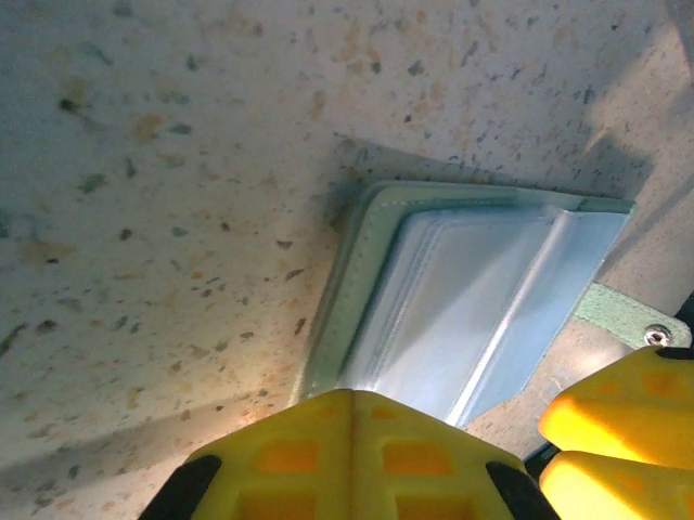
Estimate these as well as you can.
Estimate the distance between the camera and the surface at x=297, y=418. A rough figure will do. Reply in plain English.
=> The distance from the camera to the surface at x=297, y=418 comes out to 0.08 m.
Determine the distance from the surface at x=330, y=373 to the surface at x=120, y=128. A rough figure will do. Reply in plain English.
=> distance from the surface at x=330, y=373 to the surface at x=120, y=128 is roughly 0.06 m
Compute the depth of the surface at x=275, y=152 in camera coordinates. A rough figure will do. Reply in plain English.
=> The distance between the lens and the surface at x=275, y=152 is 0.06 m.
